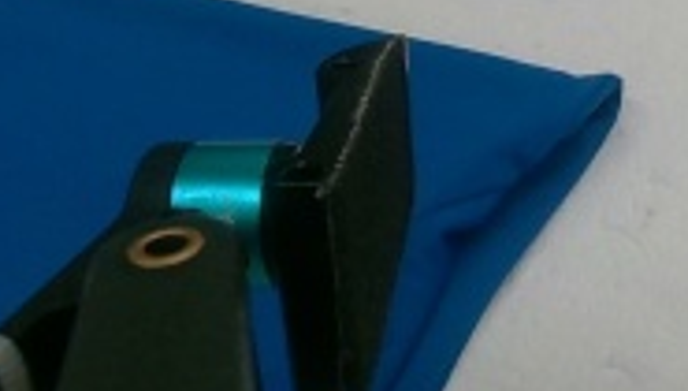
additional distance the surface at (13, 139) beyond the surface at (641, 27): 5.2 centimetres
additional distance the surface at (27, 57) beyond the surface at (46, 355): 25.7 centimetres
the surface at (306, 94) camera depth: 26.8 centimetres
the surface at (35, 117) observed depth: 30.7 centimetres
